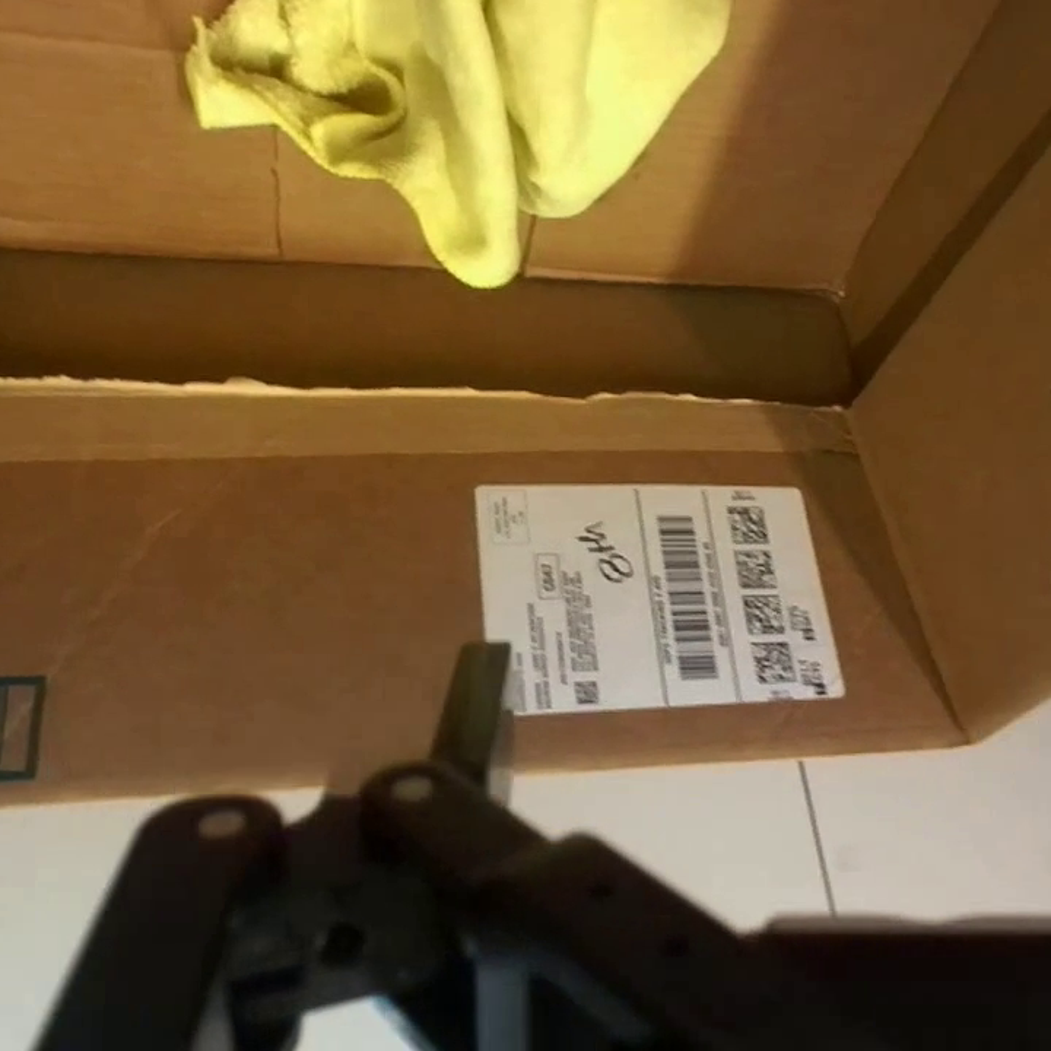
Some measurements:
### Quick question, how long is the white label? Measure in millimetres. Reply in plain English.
I'd guess 134 mm.

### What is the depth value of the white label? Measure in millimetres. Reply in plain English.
Estimated at 414 mm.

